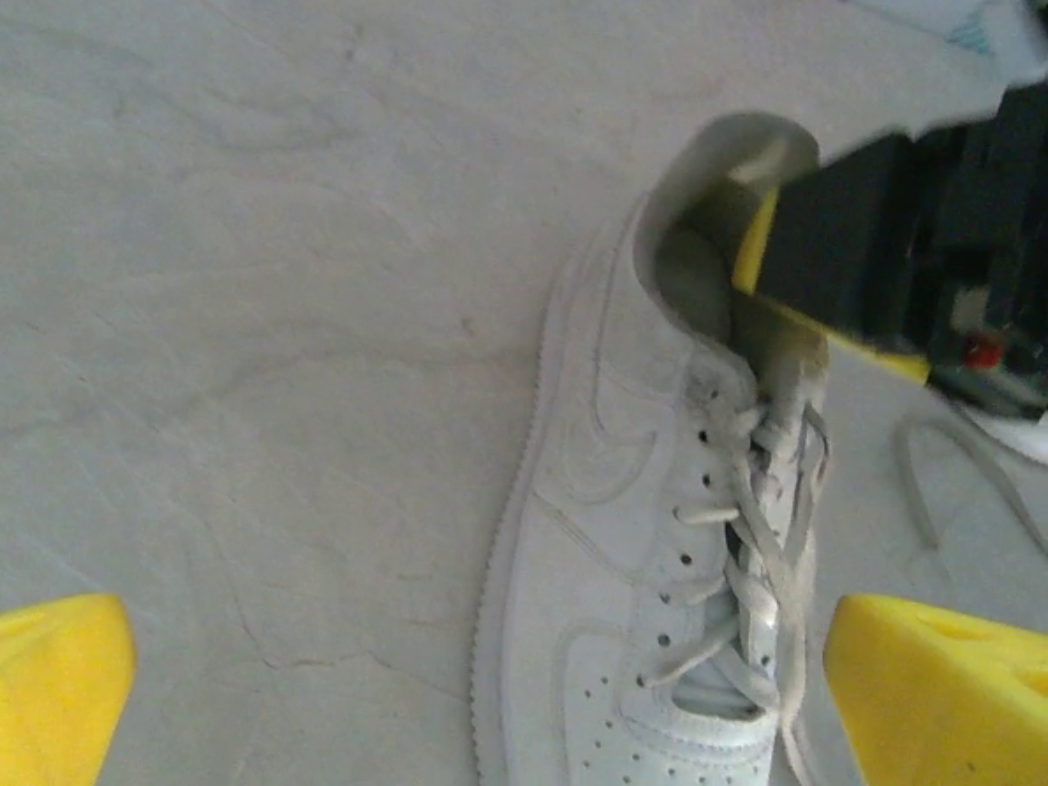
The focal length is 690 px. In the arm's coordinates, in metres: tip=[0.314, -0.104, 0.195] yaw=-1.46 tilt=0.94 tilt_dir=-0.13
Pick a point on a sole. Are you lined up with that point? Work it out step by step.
Sole: pixel (490, 615)
Where the gripper would land, going straight down: (325, 674)
Offset right in the image ≈ 0.059 m
Offset up in the image ≈ 0.020 m
Image right, in the arm's axes = (cos(yaw), sin(yaw)) = (cos(-1.46), sin(-1.46)) = (0.111, -0.994)
Image up, in the arm's axes = (-sin(yaw), cos(yaw)) = (0.994, 0.111)
Move = offset right × image right + offset up × image up = 0.059 × (0.111, -0.994) + 0.020 × (0.994, 0.111) = (0.026, -0.056) m
Target = tip + move = (0.314, -0.104) + (0.026, -0.056) = (0.340, -0.160) m
Length of the move = √(0.026² + (-0.056)²) = 0.062 m
Lined up (within 0.02 m)? 0.062 ≥ 0.02, so no
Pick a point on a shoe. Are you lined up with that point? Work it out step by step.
Shoe: pixel (638, 654)
Where the gripper would land, going straight down: (325, 674)
Offset right in the image ≈ 0.088 m
Offset up in the image ≈ 0.004 m
Image right, in the arm's axes = (cos(yaw), sin(yaw)) = (cos(-1.46), sin(-1.46)) = (0.111, -0.994)
Image up, in the arm's axes = (-sin(yaw), cos(yaw)) = (0.994, 0.111)
Move = offset right × image right + offset up × image up = 0.088 × (0.111, -0.994) + 0.004 × (0.994, 0.111) = (0.014, -0.087) m
Target = tip + move = (0.314, -0.104) + (0.014, -0.087) = (0.328, -0.191) m
Length of the move = √(0.014² + (-0.087)²) = 0.088 m
Lined up (within 0.02 m)? 0.088 ≥ 0.02, so no
